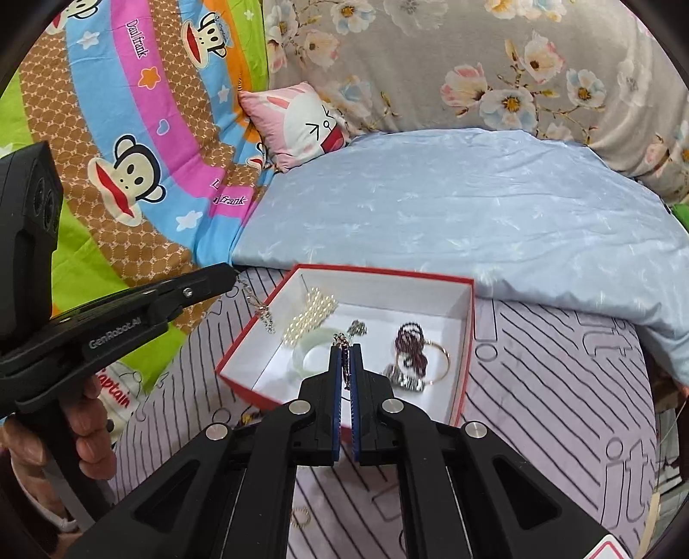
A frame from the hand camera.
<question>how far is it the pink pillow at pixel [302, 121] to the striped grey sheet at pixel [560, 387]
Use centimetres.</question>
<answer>roughly 99.1 cm</answer>
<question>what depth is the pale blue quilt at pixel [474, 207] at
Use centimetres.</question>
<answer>The depth is 43.6 cm.</answer>
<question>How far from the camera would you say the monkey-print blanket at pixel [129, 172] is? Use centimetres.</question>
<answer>The monkey-print blanket at pixel [129, 172] sits about 38.7 cm away.</answer>
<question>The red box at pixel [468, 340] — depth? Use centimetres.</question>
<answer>Somewhere near 22.1 cm.</answer>
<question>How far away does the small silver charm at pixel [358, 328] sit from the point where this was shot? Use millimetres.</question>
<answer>Depth: 329 mm.</answer>
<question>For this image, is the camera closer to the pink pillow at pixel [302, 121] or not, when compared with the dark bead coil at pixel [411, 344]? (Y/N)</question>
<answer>N</answer>
